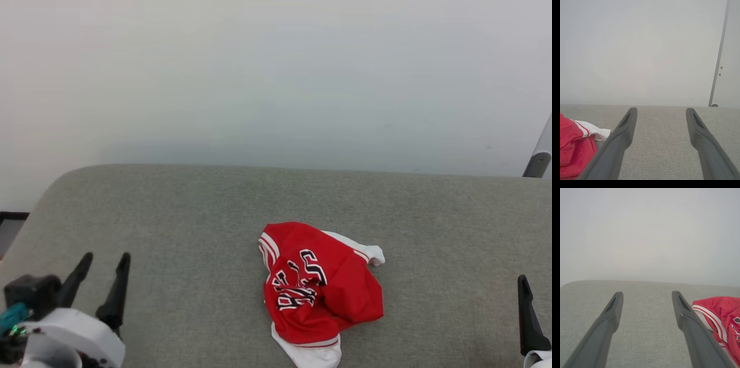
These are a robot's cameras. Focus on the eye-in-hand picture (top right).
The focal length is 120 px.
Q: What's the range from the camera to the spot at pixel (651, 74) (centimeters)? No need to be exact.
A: 62
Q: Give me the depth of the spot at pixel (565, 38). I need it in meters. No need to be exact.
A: 0.59
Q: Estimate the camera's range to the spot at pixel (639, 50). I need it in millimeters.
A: 576
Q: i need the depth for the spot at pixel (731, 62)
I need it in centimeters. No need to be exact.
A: 58
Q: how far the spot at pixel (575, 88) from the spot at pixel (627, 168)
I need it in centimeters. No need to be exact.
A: 59
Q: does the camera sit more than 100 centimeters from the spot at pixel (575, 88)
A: No
